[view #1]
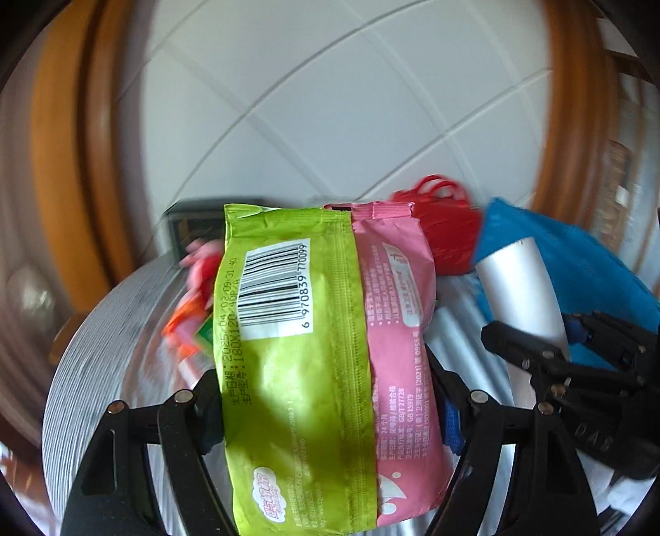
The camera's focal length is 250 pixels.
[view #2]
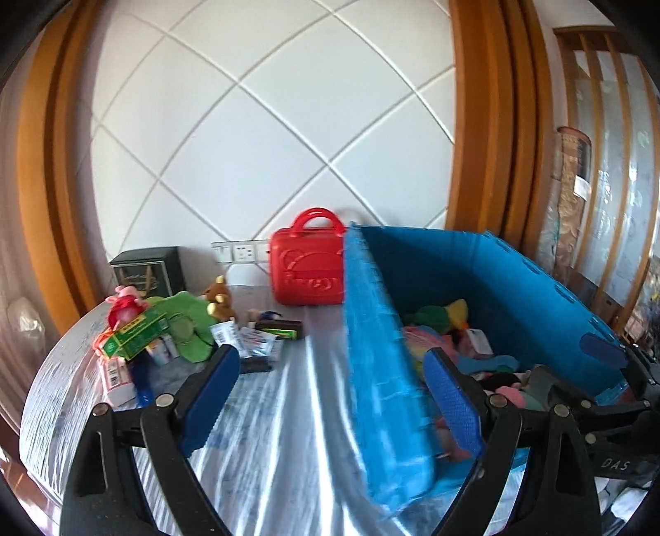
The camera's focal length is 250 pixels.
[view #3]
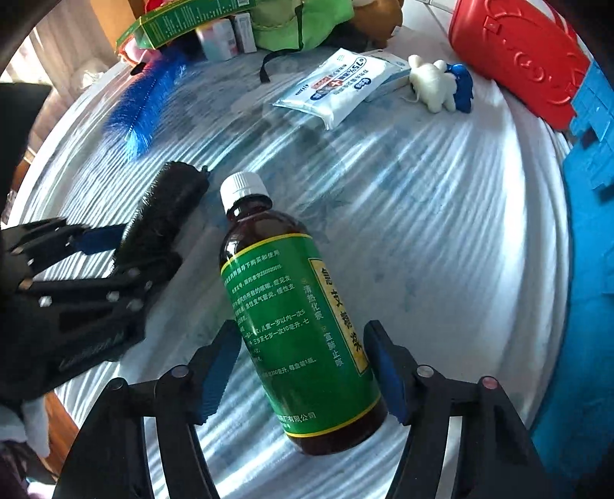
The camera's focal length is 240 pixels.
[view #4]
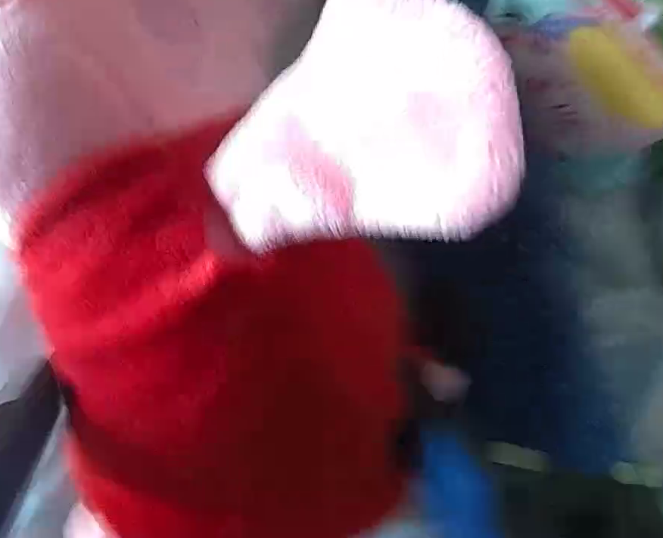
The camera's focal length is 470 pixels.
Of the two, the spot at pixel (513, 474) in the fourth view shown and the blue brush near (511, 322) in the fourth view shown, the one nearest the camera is the spot at pixel (513, 474) in the fourth view shown.
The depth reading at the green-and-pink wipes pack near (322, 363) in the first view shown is 74 mm.
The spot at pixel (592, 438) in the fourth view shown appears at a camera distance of 152 mm.
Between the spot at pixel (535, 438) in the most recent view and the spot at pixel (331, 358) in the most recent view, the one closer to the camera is the spot at pixel (331, 358) in the most recent view.
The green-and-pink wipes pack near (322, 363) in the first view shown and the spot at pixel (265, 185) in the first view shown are 720 mm apart.
